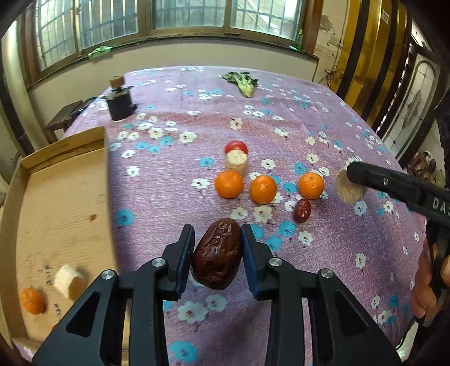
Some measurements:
The physical width of the large dark red date @ [217, 253] comes out to 2.9 centimeters.
Between the small date @ [302, 210] and the leafy green vegetable @ [242, 82], the distance is 39.3 centimeters.
Between the cork and the small date @ [302, 210], the one more in the foreground is the small date.
Of the large dark red date @ [217, 253] and the red tomato, the one sitting further away is the red tomato.
